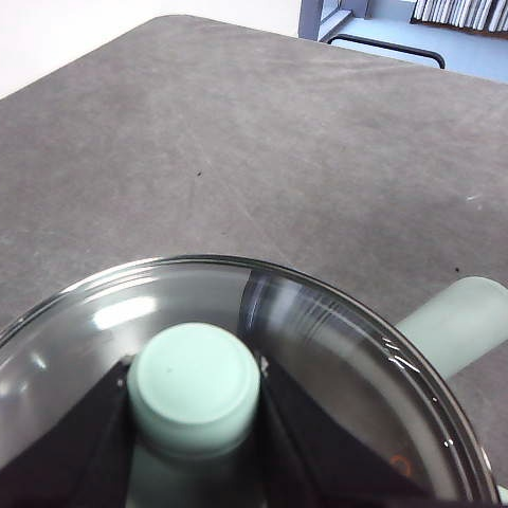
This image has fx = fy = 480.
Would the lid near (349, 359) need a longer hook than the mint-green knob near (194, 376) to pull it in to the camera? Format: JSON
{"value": "yes"}
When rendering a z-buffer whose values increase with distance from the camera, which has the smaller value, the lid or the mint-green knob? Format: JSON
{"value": "the mint-green knob"}
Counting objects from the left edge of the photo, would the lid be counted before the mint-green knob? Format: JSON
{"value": "no"}
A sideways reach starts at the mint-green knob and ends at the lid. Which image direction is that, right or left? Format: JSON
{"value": "right"}
